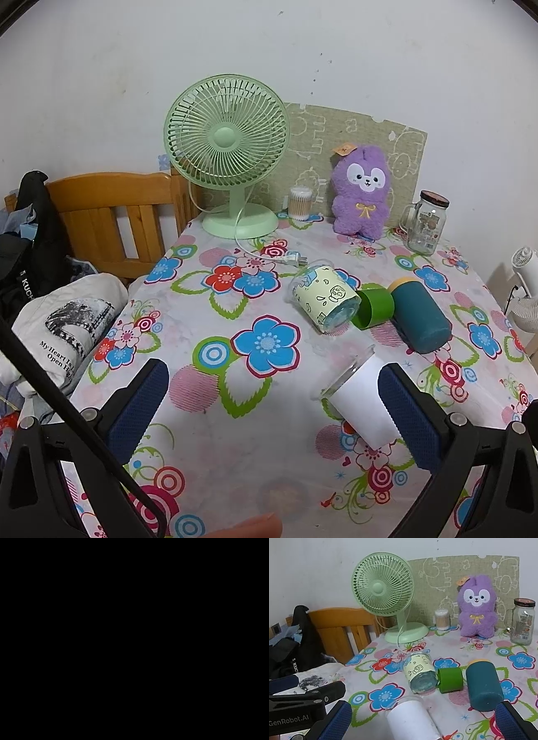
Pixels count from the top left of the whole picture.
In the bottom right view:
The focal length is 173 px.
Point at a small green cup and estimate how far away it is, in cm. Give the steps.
Pixel: (450, 680)
Edges: (449, 667), (451, 692)
Span in the image = √((451 − 449)² + (692 − 667)²) = 25 px
Physical span ≈ 5.3 cm
Distance from the camera = focal length × physical span ÷ span in the image = 173 × 5.3 ÷ 25 = 36.7 cm
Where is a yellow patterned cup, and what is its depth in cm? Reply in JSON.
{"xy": [420, 672], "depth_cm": 34.9}
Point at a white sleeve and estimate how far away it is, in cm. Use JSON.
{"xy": [413, 728], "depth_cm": 22.5}
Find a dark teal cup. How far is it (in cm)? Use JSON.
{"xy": [483, 688], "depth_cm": 29.4}
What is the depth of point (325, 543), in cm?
68.2
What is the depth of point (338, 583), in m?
0.78
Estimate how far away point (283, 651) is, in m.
0.78
